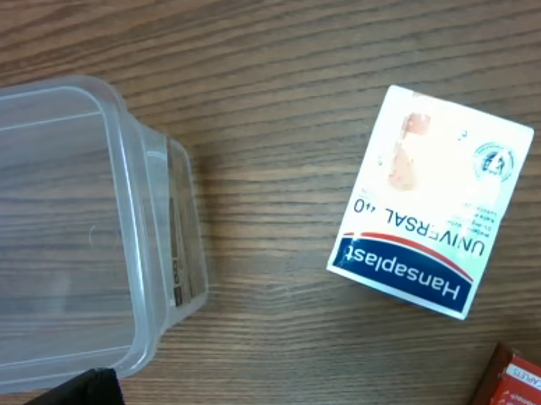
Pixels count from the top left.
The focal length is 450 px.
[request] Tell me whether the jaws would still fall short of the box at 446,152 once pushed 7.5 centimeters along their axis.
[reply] yes
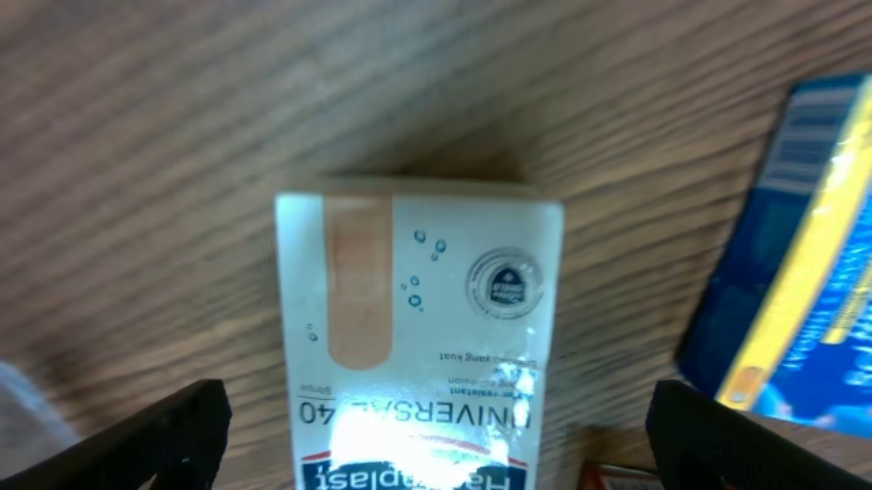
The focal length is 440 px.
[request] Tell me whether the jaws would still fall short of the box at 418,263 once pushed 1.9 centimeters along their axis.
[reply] yes
